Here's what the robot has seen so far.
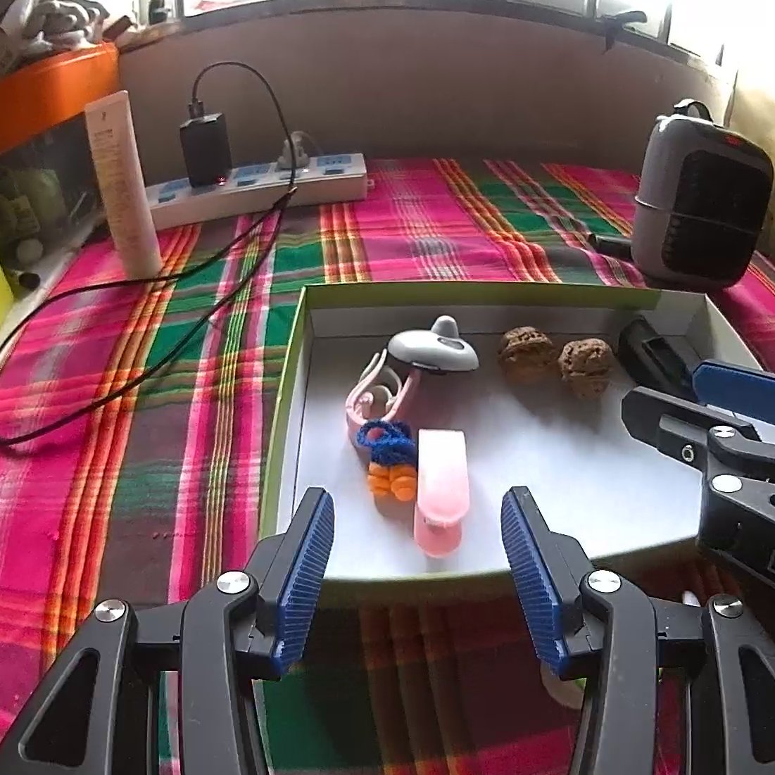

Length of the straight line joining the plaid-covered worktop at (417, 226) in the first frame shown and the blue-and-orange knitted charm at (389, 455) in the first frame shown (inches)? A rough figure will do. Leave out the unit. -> 9
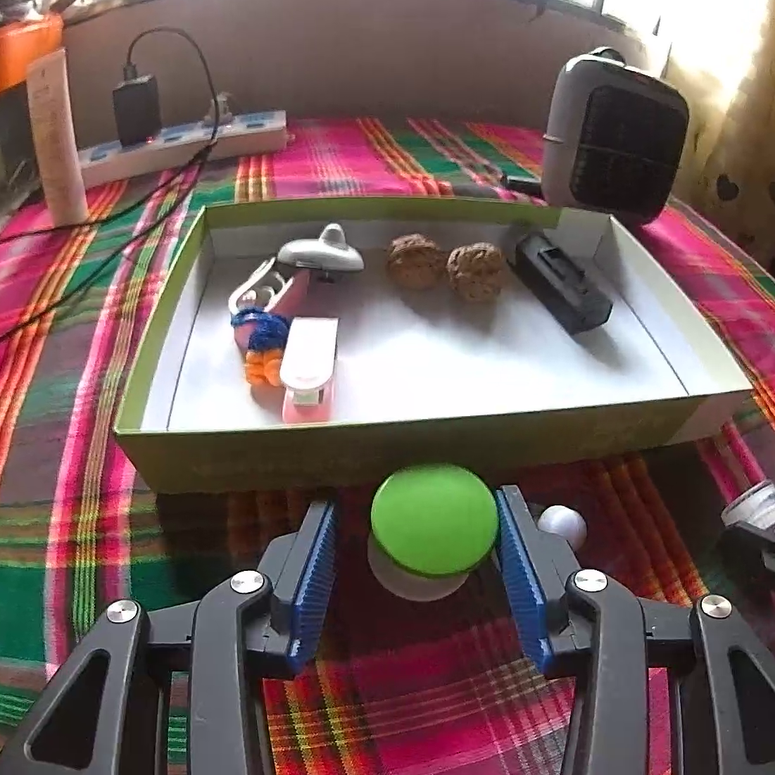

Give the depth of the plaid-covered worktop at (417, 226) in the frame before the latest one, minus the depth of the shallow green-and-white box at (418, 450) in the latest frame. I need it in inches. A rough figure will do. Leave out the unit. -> 8
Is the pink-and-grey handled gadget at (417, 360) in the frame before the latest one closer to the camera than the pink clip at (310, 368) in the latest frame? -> No
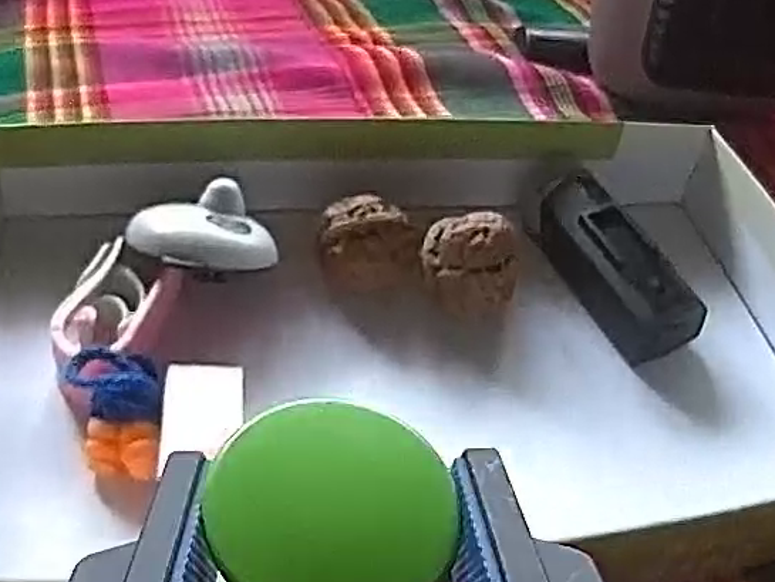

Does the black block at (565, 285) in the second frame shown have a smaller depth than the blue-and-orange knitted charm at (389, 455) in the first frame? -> No
